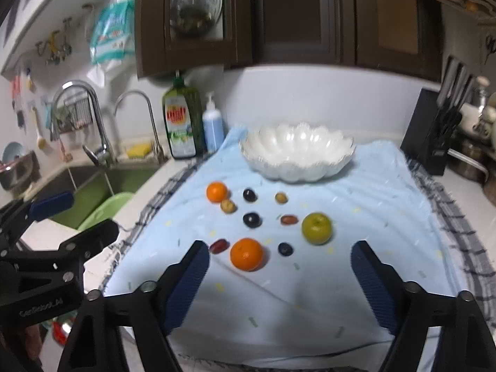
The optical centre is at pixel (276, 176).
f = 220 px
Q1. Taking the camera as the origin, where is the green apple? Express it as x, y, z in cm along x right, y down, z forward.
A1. [5.1, 6.5, 30.0]

